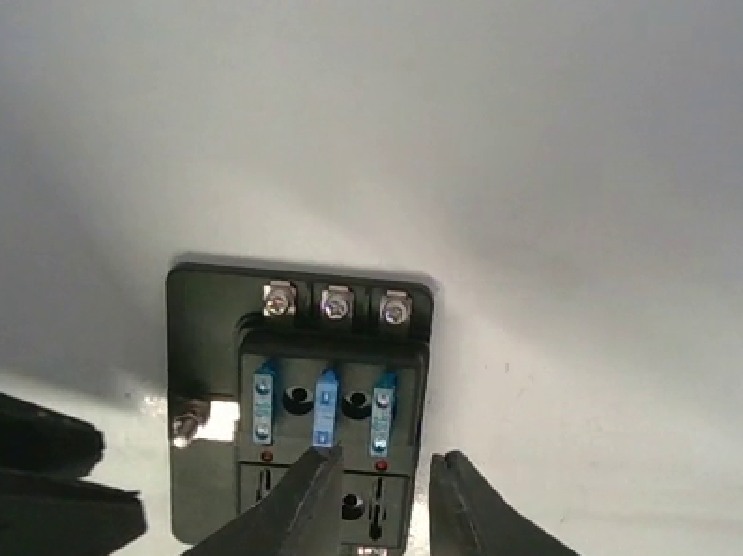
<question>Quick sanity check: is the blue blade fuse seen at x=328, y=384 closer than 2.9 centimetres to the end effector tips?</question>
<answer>Nope.</answer>
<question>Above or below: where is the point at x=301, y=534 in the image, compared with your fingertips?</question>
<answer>Below.</answer>
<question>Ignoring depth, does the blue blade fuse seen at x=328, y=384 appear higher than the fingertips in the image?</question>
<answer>Yep.</answer>
